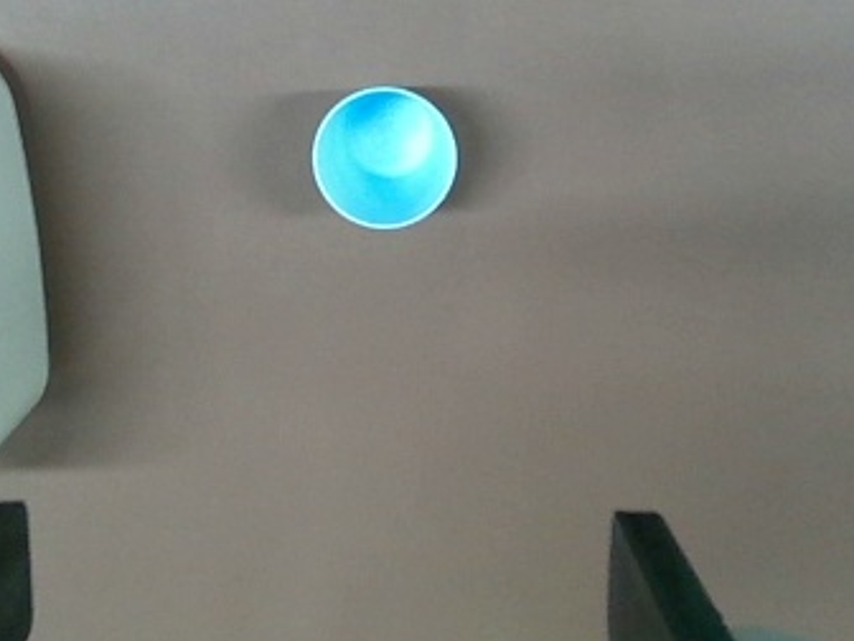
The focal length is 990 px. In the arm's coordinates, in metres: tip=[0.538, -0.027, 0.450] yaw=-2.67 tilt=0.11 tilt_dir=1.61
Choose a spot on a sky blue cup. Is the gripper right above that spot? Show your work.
Sky blue cup: pixel (385, 156)
Where the gripper would land: (400, 158)
Gap right in the image ≈ -0.009 m
Gap up in the image ≈ 0.001 m
Image right, in the arm's axes = (cos(yaw), sin(yaw)) = (cos(-2.67), sin(-2.67)) = (-0.891, -0.454)
Image up, in the arm's axes = (-sin(yaw), cos(yaw)) = (0.454, -0.891)
Move = gap right · image right + gap up · image up = -0.009 · (-0.891, -0.454) + 0.001 · (0.454, -0.891) = (0.008, 0.003) m
New position = tip + move = (0.538, -0.027) + (0.008, 0.003) = (0.546, -0.024) m
Length of the move = √(0.008² + 0.003²) = 0.009 m
Lined up (within 0.02 m)? 0.009 < 0.02, so yes
